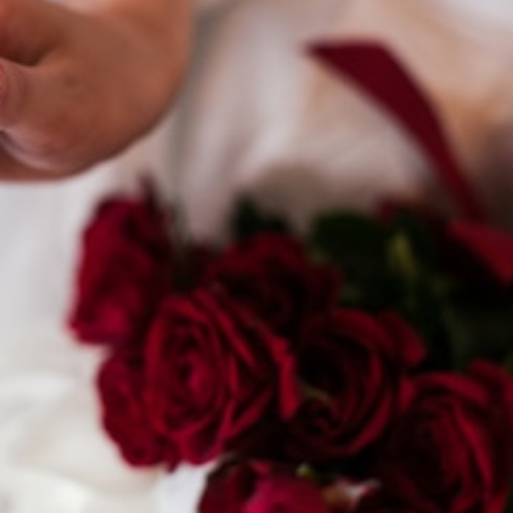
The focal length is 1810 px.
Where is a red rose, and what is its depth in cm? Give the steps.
Pixel: (213, 374)
Edge pixels: (206, 461), (217, 295)
Size in pixels = sqrt((217 - 206)**2 + (461 - 295)**2) = 166 px
True size ~ 5.3 cm
Depth = focal length * true size / size in pixels = 1810 * 5.3 / 166 = 57.8 cm
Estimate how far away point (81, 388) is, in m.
0.642
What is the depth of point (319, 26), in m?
0.765
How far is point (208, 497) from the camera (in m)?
0.579
